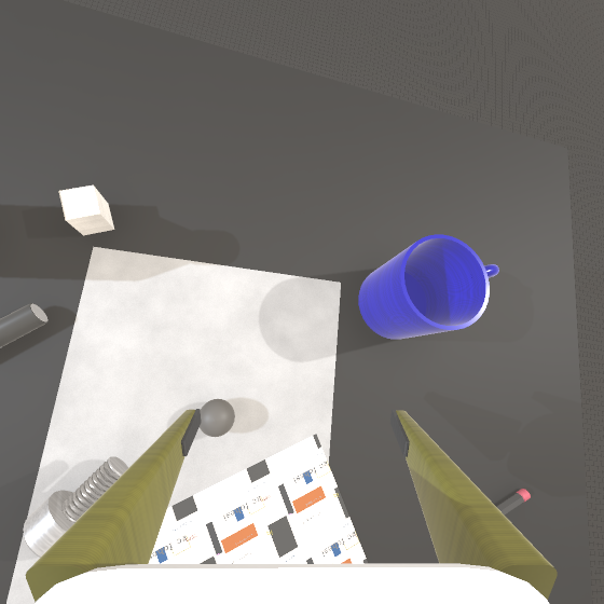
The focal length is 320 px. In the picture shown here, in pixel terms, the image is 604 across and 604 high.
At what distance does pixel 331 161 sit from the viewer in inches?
13.16

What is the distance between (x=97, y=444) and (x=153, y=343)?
85 millimetres

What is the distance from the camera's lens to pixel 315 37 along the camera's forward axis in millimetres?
1374

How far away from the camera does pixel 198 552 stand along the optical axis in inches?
9.64

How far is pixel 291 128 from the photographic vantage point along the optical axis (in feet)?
1.09

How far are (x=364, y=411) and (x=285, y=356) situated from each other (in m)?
0.09

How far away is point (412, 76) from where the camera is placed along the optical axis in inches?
56.55

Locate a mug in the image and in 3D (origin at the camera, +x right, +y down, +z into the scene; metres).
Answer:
(430, 286), at (0.123, -0.015, 0.307)

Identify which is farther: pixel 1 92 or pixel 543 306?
pixel 543 306

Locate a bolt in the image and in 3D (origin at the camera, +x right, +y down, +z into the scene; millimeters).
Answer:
(68, 507), at (-155, 137, 214)

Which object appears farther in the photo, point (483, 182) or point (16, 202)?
point (483, 182)

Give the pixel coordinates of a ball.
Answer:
[217, 417]

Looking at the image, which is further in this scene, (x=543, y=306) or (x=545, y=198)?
(x=545, y=198)

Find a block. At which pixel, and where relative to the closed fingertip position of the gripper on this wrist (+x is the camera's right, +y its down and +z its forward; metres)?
[86, 209], offset (-0.163, -0.120, 0.108)

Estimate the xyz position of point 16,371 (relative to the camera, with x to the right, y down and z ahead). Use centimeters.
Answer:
(-21.8, 5.3, 24.5)

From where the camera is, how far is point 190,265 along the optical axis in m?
0.28

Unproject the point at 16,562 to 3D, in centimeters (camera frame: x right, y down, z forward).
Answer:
(-19.8, 18.1, 22.3)

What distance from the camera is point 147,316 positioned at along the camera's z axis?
0.887 feet

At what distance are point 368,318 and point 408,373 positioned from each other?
0.218 feet

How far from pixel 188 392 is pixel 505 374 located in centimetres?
30.5

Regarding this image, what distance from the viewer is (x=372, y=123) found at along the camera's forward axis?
0.35 m
